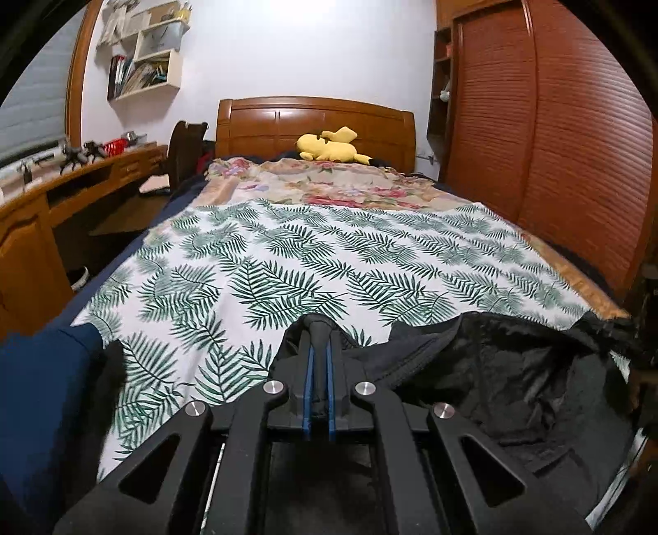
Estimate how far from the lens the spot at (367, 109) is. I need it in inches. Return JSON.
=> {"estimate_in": 58.2}
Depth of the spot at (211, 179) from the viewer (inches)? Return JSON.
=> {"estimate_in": 41.9}
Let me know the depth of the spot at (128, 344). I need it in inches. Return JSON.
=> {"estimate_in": 10.6}
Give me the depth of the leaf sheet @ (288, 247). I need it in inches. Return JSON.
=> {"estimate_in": 20.8}
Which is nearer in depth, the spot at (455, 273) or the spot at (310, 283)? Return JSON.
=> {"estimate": "spot at (310, 283)"}
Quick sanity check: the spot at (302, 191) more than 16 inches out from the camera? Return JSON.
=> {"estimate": true}
